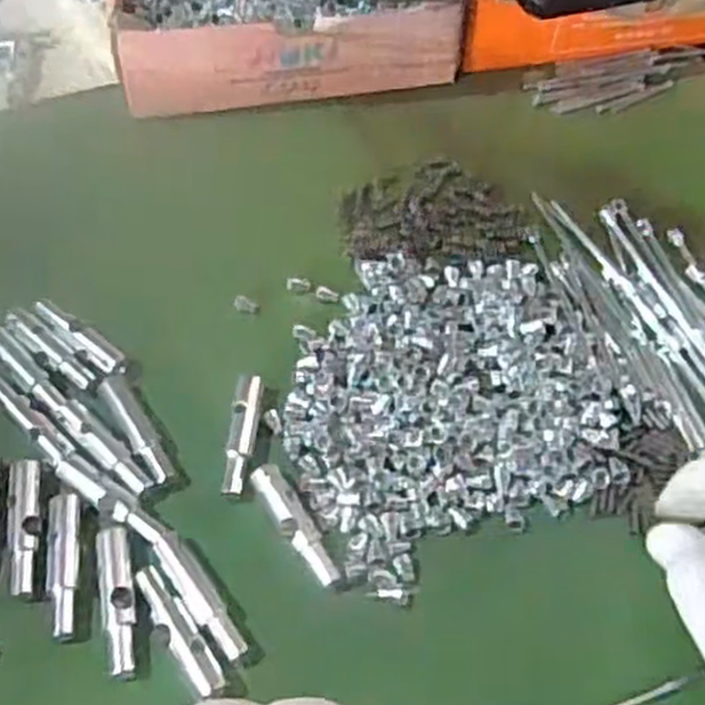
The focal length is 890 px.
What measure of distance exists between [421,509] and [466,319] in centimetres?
8.8

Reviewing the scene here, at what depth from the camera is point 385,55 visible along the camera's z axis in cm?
44.0

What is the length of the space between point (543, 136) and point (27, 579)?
315 millimetres

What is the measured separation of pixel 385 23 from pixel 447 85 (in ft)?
0.200

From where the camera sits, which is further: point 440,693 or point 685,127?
point 685,127

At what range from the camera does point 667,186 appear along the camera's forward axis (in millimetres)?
429

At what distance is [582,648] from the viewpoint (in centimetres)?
31.9

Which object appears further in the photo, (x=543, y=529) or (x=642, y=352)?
(x=642, y=352)

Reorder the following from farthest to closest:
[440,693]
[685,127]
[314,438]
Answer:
[685,127], [314,438], [440,693]

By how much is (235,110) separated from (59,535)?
9.22 inches

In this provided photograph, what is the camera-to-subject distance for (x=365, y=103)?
0.460m

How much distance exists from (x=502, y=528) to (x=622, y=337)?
10.1 centimetres

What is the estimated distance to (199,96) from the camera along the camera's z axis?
439 mm

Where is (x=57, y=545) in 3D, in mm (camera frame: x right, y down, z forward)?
(-107, 70, 323)

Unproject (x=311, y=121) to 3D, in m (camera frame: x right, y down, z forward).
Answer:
(-0.021, -0.119, 0.448)

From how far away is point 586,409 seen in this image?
1.181 ft

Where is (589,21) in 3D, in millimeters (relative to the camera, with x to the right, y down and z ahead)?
(121, -170, 450)

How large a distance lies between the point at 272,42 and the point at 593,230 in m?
0.178

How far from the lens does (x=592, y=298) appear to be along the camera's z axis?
1.281 feet

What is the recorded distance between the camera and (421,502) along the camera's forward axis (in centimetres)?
34.1

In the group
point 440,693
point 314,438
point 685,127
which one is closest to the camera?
point 440,693

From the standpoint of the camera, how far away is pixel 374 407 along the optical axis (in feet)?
1.178
